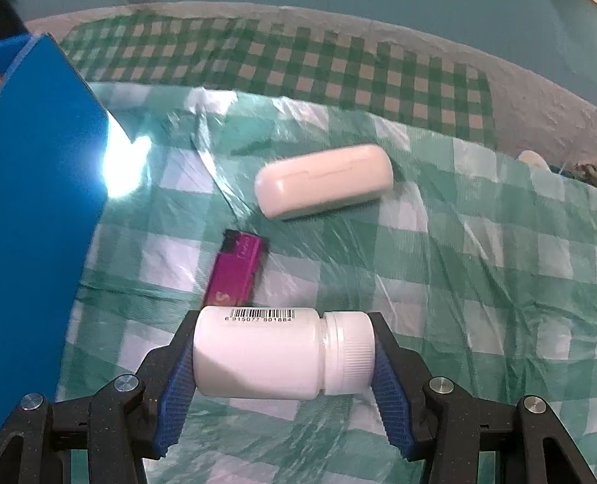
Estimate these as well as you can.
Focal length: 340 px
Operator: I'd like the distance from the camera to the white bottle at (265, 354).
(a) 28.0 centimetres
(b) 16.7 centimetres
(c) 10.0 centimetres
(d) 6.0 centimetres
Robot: (c) 10.0 centimetres
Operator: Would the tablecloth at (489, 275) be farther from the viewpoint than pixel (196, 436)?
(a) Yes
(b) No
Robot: (a) Yes
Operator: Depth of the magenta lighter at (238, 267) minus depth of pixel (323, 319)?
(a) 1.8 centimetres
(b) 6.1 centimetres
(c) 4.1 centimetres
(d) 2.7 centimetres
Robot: (b) 6.1 centimetres
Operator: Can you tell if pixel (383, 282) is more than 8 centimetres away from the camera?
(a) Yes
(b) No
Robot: (a) Yes
